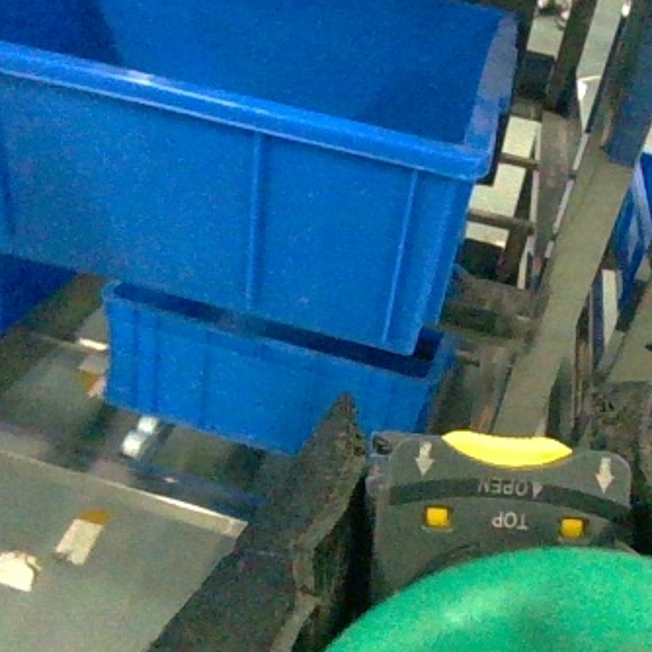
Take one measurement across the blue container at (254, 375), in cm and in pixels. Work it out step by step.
Real size ≈ 38.9 cm
Edge pixels: (112, 355), (431, 402)
Size in the image = √((431 - 112)² + (402 - 355)²) = 322 px
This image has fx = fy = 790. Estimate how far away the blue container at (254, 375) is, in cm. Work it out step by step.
Distance from the camera = focal length · real size / size in the image = 790 · 38.9 / 322 = 95.4 cm
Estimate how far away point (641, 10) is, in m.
0.513
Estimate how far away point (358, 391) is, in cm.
90.7
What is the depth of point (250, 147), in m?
0.479
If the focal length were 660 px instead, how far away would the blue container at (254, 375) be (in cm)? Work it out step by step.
Distance from the camera = focal length · real size / size in the image = 660 · 38.9 / 322 = 79.7 cm
